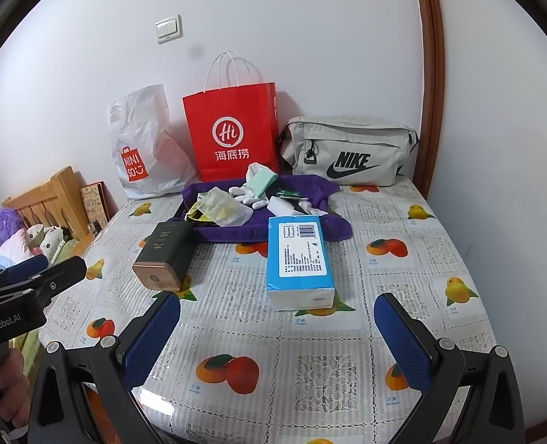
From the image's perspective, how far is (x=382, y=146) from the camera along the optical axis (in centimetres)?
53.0

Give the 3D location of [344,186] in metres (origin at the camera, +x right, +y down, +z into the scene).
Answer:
(0.192, -0.095, 0.593)

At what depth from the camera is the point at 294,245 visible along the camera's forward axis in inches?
13.42

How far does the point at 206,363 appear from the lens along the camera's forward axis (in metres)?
0.25

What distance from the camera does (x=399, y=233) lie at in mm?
421

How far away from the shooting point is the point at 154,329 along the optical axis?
0.265 feet

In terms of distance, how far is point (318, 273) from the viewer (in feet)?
0.97

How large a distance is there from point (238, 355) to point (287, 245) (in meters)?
0.17

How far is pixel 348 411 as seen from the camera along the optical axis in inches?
7.36

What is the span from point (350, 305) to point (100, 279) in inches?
19.39

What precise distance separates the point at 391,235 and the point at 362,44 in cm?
55.2

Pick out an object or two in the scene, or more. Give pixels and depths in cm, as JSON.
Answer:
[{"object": "grey Nike bag", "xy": [351, 145], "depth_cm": 53.6}]

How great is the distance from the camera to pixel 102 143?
698 mm

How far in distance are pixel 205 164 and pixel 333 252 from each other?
0.44 metres

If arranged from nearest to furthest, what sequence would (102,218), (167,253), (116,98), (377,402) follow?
(377,402), (167,253), (116,98), (102,218)

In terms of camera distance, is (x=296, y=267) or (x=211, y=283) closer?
(x=296, y=267)

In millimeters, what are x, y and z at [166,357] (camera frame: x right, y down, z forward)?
(-153, 191, 257)

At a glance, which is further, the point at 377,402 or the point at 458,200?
the point at 458,200
